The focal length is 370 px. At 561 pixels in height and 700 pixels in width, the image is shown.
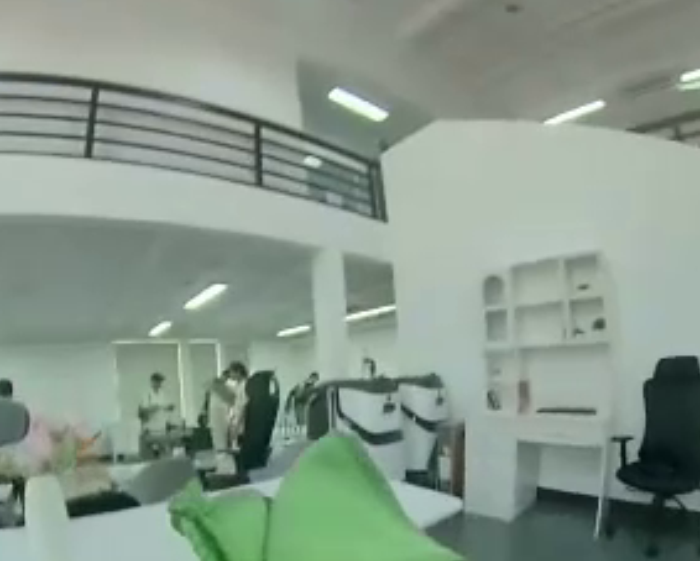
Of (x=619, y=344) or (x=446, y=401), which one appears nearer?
(x=619, y=344)

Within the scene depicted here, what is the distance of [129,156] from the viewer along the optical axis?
270.8 centimetres

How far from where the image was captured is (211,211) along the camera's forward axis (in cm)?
283.3

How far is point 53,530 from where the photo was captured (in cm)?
35.2

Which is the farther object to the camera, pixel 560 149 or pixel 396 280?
pixel 396 280

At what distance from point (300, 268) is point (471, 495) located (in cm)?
312.0

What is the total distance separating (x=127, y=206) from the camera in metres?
2.407

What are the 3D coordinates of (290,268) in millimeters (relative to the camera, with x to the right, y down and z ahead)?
(-692, -159, 4494)

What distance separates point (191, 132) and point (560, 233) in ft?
9.804

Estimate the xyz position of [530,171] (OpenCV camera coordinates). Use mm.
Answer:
(1423, -911, 3044)

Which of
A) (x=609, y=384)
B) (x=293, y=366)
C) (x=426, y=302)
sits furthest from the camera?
(x=293, y=366)

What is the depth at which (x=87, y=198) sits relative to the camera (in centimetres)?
223.7

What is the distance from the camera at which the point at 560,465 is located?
2486 mm

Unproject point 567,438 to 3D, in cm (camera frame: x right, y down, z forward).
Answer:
(140.4, 88.5, 209.0)

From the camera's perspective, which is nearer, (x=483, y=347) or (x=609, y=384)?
(x=609, y=384)

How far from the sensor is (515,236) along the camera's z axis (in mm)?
3042

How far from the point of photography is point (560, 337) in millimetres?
2612

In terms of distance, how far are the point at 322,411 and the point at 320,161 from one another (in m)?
2.545

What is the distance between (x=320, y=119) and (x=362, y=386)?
14.787 feet

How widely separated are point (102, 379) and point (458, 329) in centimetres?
563.4

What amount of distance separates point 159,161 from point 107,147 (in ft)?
1.379

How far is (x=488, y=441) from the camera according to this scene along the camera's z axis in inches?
94.01

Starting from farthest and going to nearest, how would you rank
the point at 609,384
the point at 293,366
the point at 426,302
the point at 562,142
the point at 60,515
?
the point at 293,366
the point at 426,302
the point at 562,142
the point at 609,384
the point at 60,515
